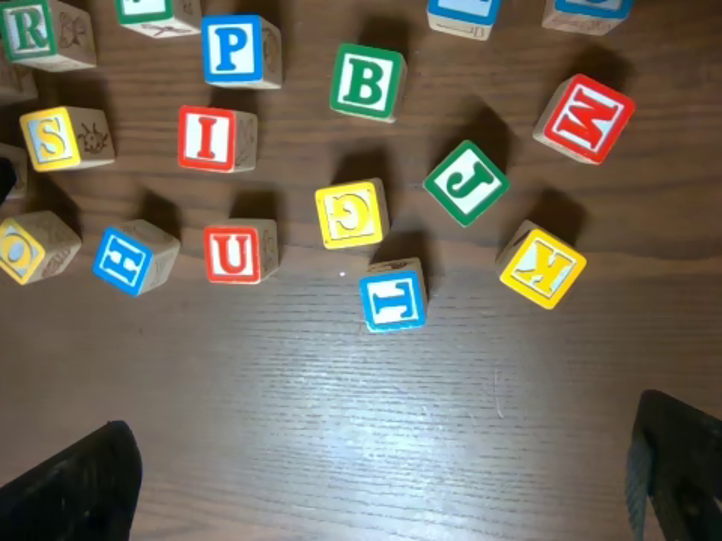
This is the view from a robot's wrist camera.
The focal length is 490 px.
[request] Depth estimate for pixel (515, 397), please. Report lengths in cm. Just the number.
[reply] 28.1
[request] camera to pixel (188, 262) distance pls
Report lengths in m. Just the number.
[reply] 0.296
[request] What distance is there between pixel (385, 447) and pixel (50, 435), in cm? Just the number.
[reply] 24.1
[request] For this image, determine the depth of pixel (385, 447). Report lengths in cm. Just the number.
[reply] 30.3
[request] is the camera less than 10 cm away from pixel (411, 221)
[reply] Nope.
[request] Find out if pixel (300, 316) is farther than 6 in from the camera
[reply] Yep.
